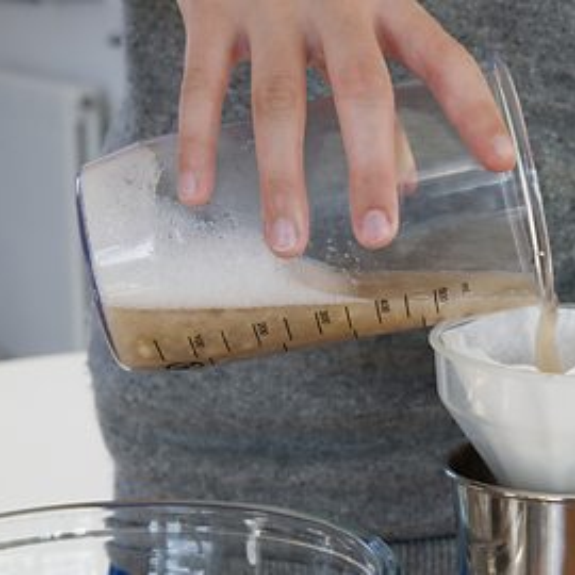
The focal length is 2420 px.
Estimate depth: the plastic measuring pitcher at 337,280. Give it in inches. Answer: Approximately 35.6 inches.
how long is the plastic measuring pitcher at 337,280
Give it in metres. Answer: Approximately 0.170 metres.
